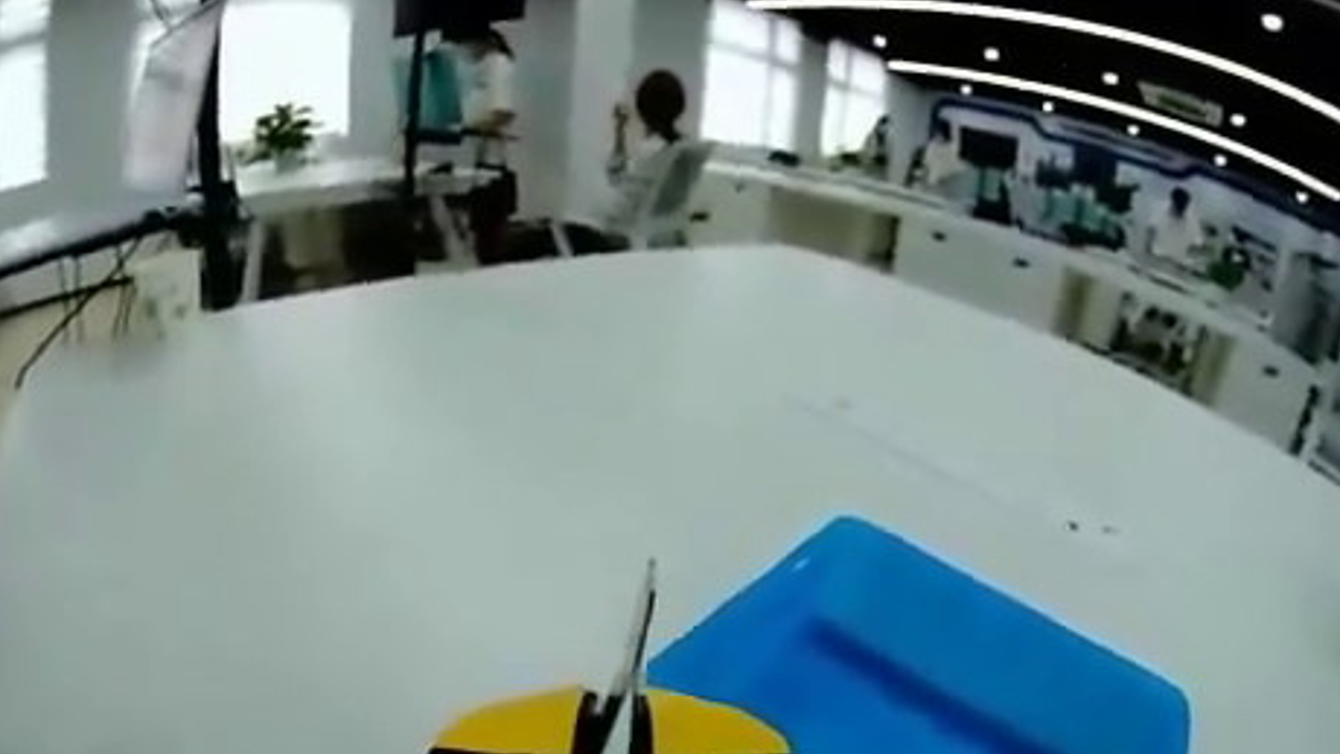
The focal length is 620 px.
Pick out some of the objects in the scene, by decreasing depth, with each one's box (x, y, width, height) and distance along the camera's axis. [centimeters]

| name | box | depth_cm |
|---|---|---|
| computer monitor | [958, 128, 62, 44] | 441.8 |
| computer monitor | [1072, 143, 47, 46] | 371.2 |
| green potted plant | [248, 102, 70, 67] | 261.8 |
| office chair | [551, 140, 163, 116] | 216.5 |
| white desk | [702, 160, 618, 288] | 197.3 |
| white desk | [236, 157, 248, 146] | 176.0 |

